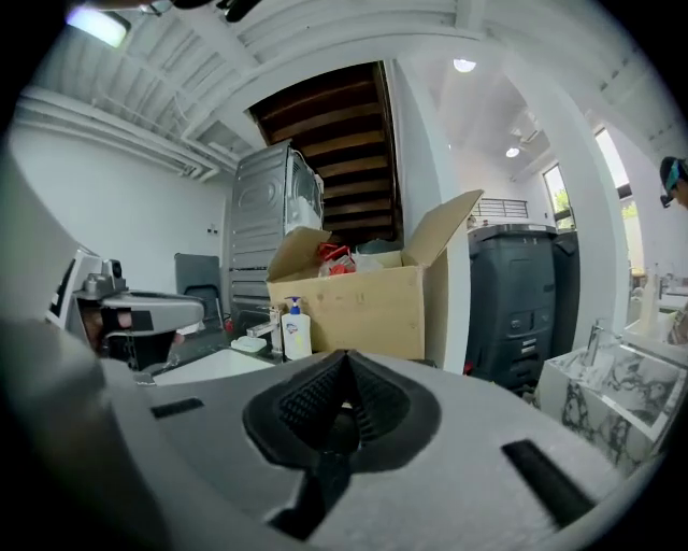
Of pixel (202, 268) and pixel (253, 144), which is a longer way from the camera?
Answer:
Pixel (202, 268).
What's the distance from my viewpoint to pixel (427, 217)?
Answer:
0.73 meters.
Is pixel (253, 196) nearer the camera than pixel (399, 173) is?
Answer:
Yes.
